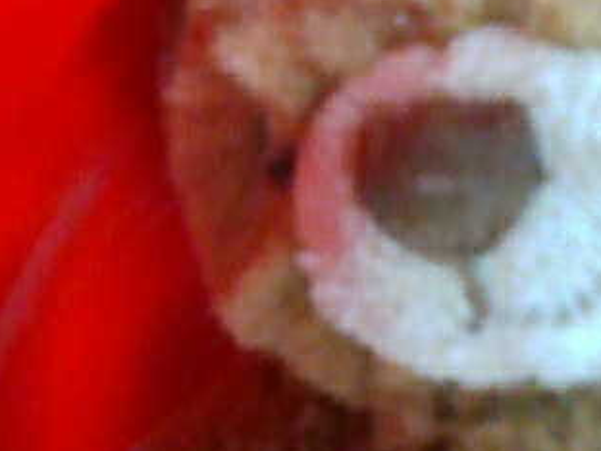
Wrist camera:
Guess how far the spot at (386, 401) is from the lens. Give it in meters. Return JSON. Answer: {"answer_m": 0.079}
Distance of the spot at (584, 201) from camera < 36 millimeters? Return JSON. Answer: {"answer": false}
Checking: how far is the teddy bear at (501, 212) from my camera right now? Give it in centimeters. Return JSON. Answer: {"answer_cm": 6.4}
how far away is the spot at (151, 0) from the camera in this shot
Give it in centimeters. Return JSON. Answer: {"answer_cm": 9.3}
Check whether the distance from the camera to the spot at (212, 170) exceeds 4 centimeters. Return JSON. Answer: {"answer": true}
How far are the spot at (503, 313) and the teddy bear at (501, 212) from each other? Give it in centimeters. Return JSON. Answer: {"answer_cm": 0.6}
